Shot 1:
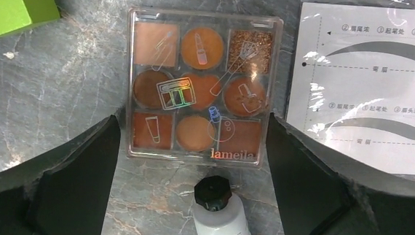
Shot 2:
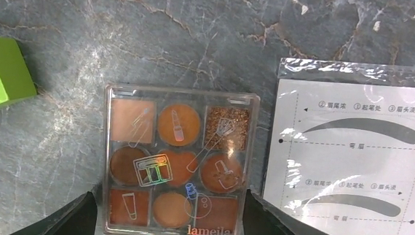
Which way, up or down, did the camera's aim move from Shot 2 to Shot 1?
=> Down.
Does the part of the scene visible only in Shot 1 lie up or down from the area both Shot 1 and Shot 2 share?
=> Down.
